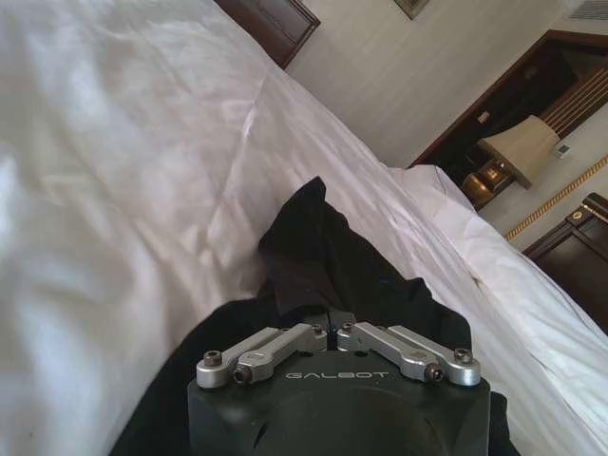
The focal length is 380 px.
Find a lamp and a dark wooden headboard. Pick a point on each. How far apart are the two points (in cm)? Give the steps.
Lamp: pixel (524, 146), depth ~ 222.2 cm
Dark wooden headboard: pixel (281, 24), depth ~ 256.8 cm
Difference across the image ~ 174.2 cm
Depth difference = 256.8 - 222.2 = 34.6 cm
Total distance = sqrt(difference across the image**2 + depth difference**2) = sqrt(174.2**2 + 34.6**2) = 177.6 cm
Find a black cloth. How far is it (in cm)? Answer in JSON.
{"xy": [349, 275], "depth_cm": 42.4}
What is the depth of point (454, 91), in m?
3.37
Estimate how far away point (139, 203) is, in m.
0.27
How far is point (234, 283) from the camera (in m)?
0.28
